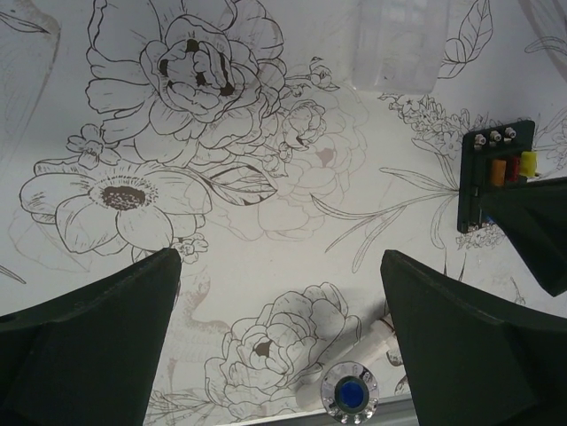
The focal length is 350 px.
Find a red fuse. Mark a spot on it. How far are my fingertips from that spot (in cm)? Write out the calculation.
Where the fingertips would meet: pixel (269, 256), depth ≈ 15.0 cm
Red fuse: pixel (512, 164), depth ≈ 26.1 cm
Forward = object depth - fingertip depth = 26.1 - 15.0 = 11.1 cm
Right of the fingertips ≈ 18.0 cm
Down from the fingertips ≈ -5.6 cm
Straight-line distance = √(forward² + right² + down²) = √(11.1² + 18.0² + (-5.6)²) = 21.9 cm
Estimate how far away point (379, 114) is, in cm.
23.8
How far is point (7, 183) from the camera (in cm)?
17.9
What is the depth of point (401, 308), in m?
0.126
